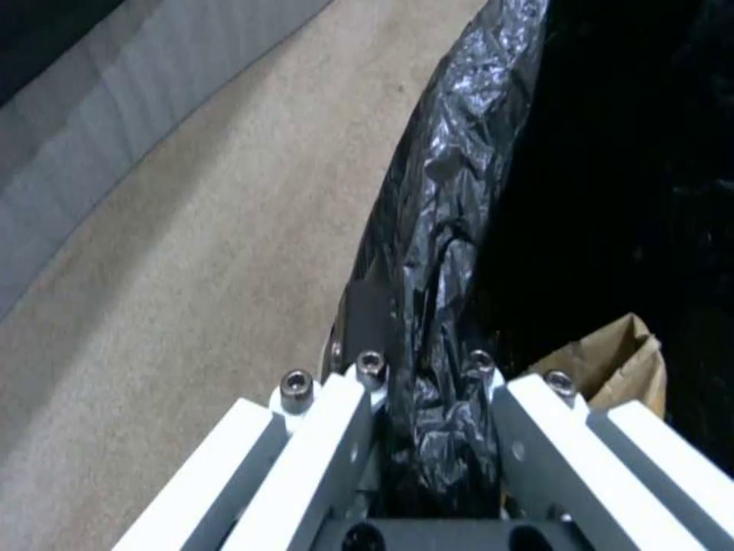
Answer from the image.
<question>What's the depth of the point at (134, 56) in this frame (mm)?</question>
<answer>472 mm</answer>
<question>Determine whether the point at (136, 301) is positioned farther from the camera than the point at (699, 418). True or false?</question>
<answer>true</answer>
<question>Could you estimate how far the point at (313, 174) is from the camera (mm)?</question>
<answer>578 mm</answer>
